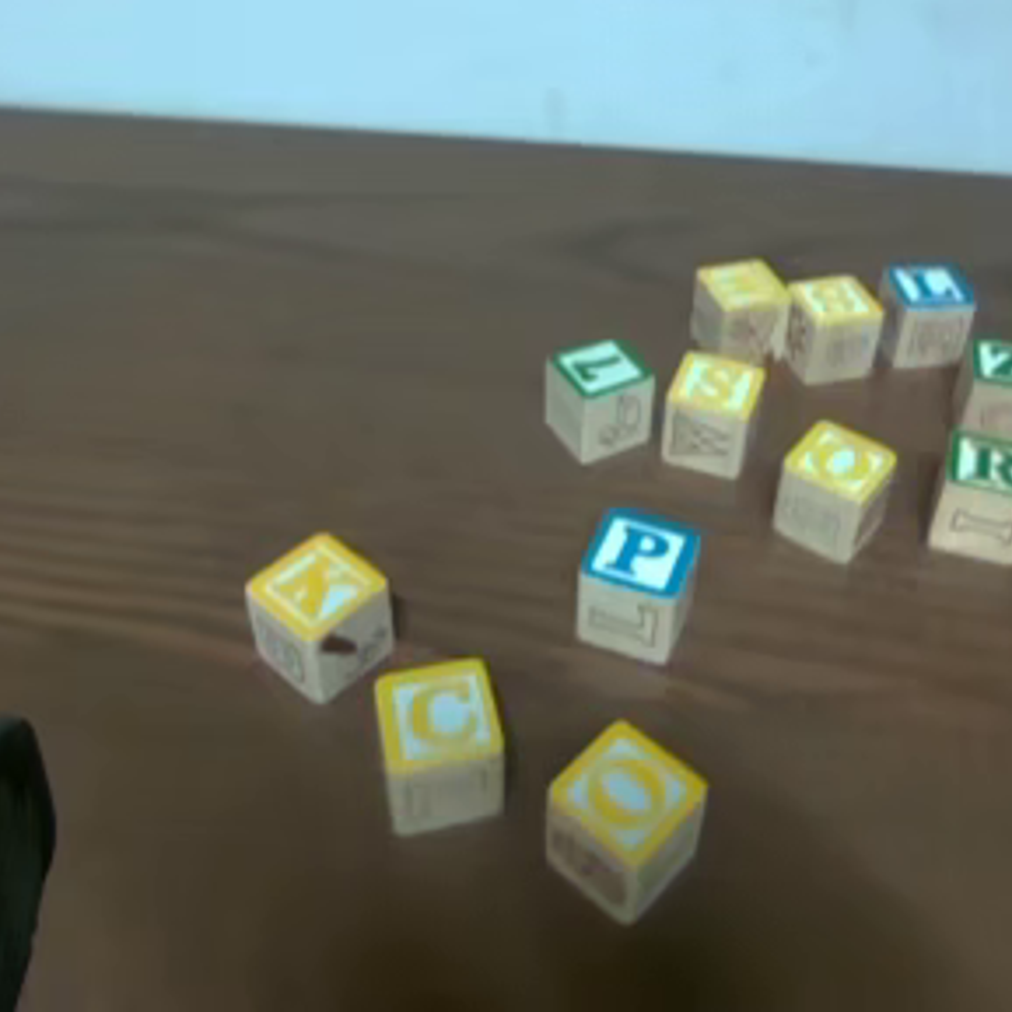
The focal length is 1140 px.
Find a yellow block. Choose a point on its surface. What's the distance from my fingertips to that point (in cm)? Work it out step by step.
Where the fingertips would meet: at (578, 785), depth: about 9.5 cm
Yellow block: at (320, 579), depth: about 32.8 cm
Forward = object depth - fingertip depth = 32.8 - 9.5 = 23.3 cm
Right of the fingertips: about -7.7 cm
Down from the fingertips: about 2.3 cm
Straight-line distance = sqrt(forward^2 + right^2 + down^2) = sqrt(23.3^2 + (-7.7)^2 + 2.3^2) = 24.6 cm
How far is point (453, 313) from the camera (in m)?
0.488
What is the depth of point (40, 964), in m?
0.270
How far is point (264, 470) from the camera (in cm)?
40.7
